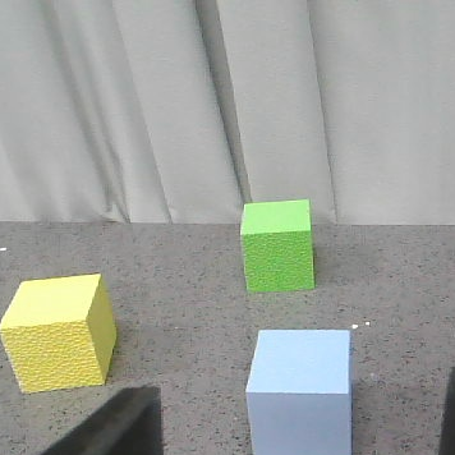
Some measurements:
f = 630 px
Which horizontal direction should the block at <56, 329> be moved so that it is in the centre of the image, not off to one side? right
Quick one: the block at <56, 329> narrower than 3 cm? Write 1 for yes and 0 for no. 0
